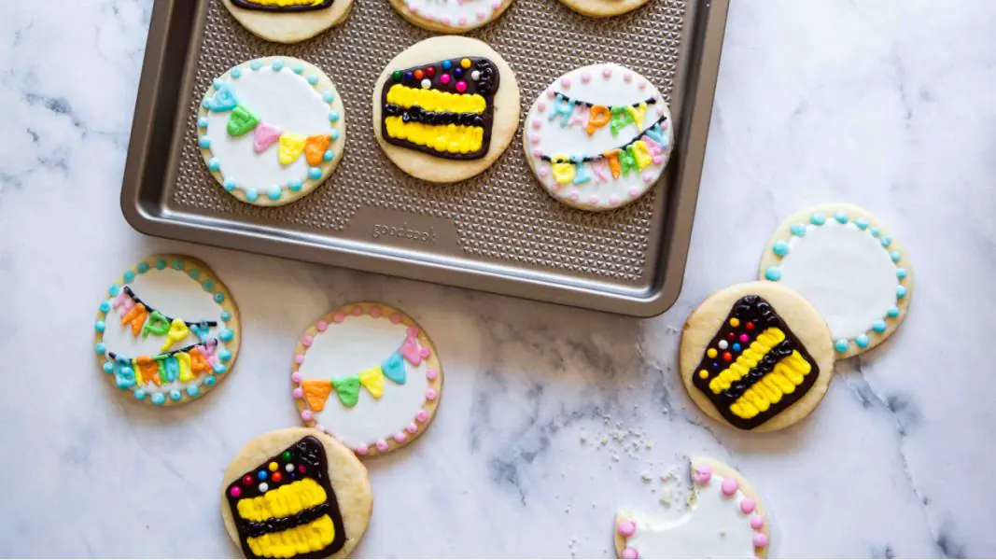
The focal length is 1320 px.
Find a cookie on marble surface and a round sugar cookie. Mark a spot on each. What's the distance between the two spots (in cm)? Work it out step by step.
Cookie on marble surface: pixel (844, 273), depth: about 64.0 cm
Round sugar cookie: pixel (701, 521), depth: about 63.6 cm
Offset in the image plane: about 13.9 cm
Depth offset = 64.0 - 63.6 = 0.4 cm
Total distance = sqrt(offset in the image plane^2 + depth offset^2) = sqrt(13.9^2 + 0.4^2) = 13.9 cm
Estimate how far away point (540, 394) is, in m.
0.648
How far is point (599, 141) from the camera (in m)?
0.624
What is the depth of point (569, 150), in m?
0.623
